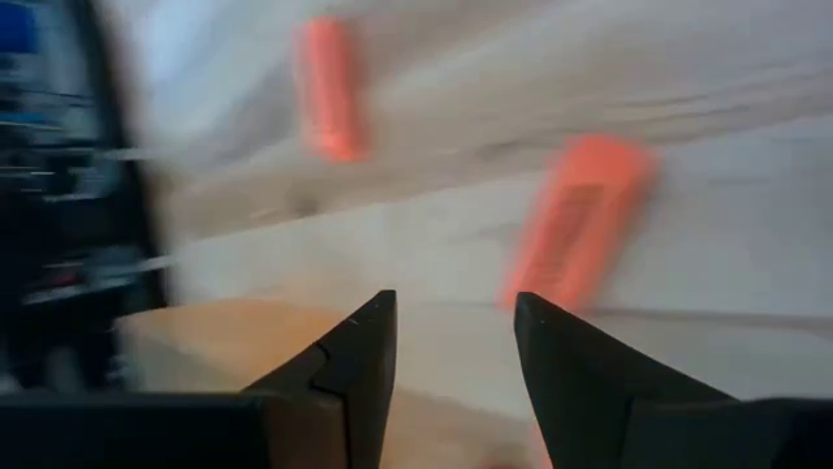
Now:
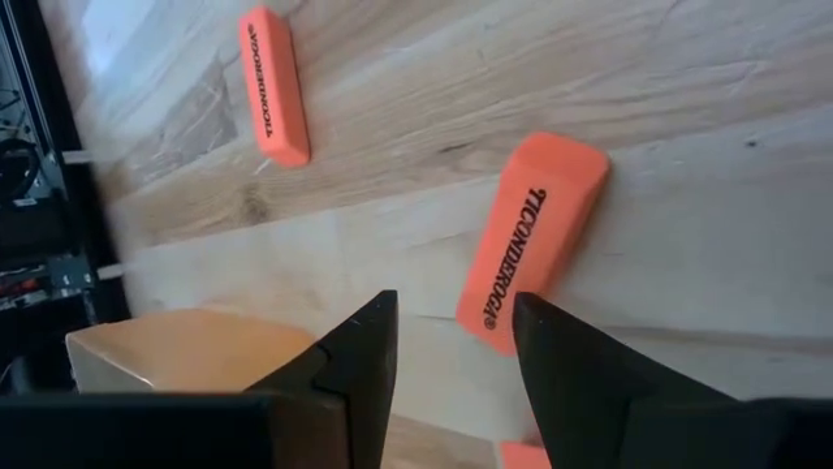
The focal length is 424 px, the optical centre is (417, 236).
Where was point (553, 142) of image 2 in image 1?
[601, 140]
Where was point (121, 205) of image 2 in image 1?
[171, 200]
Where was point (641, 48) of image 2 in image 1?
[686, 55]
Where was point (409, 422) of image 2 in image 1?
[448, 404]
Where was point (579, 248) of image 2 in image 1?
[622, 237]
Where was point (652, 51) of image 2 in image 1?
[697, 58]
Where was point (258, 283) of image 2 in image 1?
[304, 272]
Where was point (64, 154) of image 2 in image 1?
[118, 153]
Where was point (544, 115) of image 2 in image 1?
[593, 115]
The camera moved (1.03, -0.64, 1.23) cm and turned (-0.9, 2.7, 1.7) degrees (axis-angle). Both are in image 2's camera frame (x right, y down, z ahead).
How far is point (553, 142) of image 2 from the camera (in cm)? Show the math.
In image 1: (601, 140)
Lens distortion: small
With the camera's turn undone = (601, 140) rotated by (0.9, -2.7, -1.7) degrees = (575, 130)
Shift in x = 575 − 553 = 22 px
Pixels from centre = 575 − 417 = 158 px
Depth = (focal length × move right − pixels from centre × move ahead) ÷ shift = (424 × 1.03 − 158 × 1.23) ÷ 22 = (436.72 − 194.34) ÷ 22 = 242.38 ÷ 22 = 11.0 cm
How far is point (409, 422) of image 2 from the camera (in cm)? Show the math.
In image 1: (448, 404)
Lens distortion: small
With the camera's turn undone = (448, 404) rotated by (0.9, -2.7, -1.7) degrees = (433, 395)
Shift in y = 395 − 422 = -27 px
Pixels from centre = 395 − 236 = 159 px
Depth = (focal length × move down − pixels from centre × move ahead) ÷ shift = (424 × (-0.64) − 159 × 1.23) ÷ (-27) = (-271.36 − 195.57) ÷ (-27) = -466.93 ÷ (-27) = 17.3 cm
